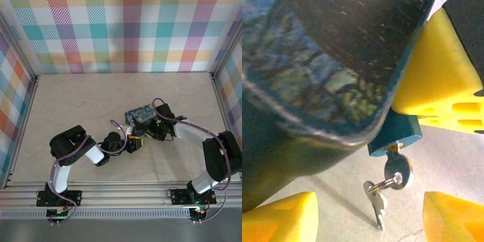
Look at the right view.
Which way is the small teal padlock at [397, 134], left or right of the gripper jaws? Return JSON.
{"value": "right"}

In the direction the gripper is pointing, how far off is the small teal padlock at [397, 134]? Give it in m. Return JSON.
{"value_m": 0.016}

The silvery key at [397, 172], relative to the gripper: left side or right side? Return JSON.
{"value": "right"}

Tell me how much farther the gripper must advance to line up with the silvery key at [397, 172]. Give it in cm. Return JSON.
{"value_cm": 1.2}

